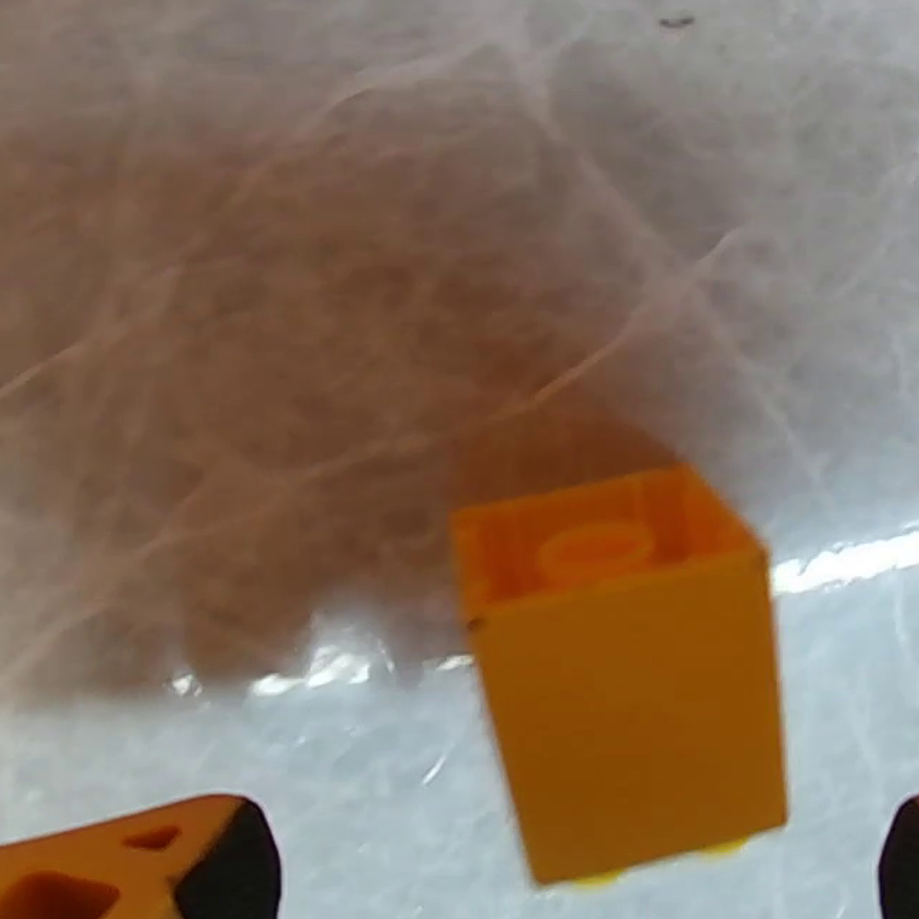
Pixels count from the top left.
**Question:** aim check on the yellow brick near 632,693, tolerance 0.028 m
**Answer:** Yes.

